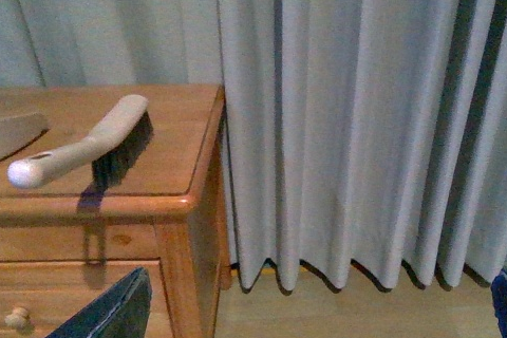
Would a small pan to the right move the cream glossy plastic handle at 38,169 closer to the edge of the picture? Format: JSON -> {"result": "yes"}
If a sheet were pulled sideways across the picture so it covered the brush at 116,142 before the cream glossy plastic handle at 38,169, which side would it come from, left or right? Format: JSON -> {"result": "right"}
